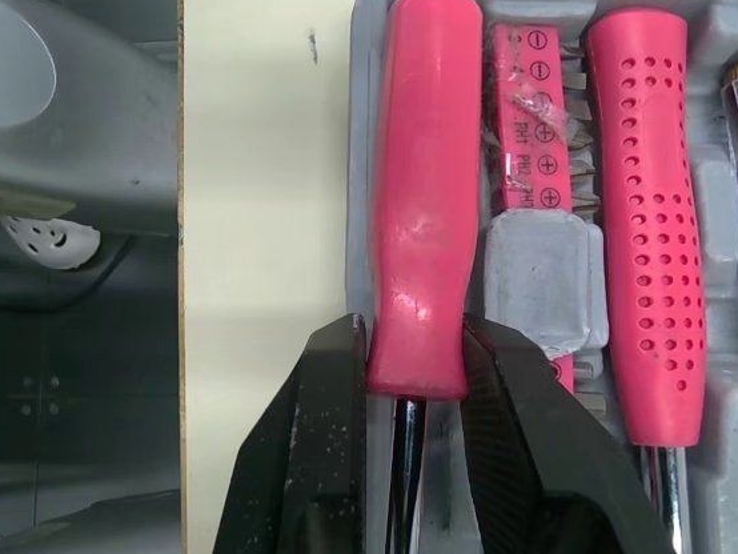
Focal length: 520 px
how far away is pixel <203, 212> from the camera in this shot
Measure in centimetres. Estimated at 13.4 centimetres.
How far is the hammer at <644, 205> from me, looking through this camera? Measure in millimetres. The hammer at <644, 205> sits about 115 millimetres away.
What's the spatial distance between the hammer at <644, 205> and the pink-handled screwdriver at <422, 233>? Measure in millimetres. About 55 millimetres apart.
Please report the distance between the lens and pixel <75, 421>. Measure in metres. It's roughly 0.809 metres from the lens.
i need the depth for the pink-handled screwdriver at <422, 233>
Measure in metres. Roughly 0.095 metres.
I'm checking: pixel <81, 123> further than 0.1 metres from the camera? Yes
